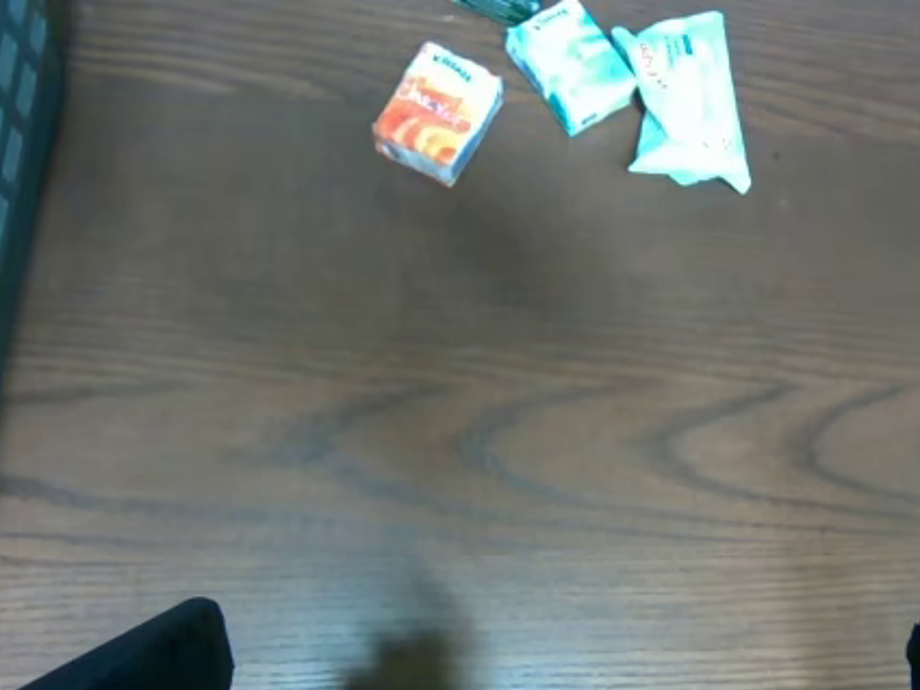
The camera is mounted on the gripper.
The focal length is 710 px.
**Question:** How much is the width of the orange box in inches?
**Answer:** 2.2 inches

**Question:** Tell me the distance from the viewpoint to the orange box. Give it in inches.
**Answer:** 16.6 inches

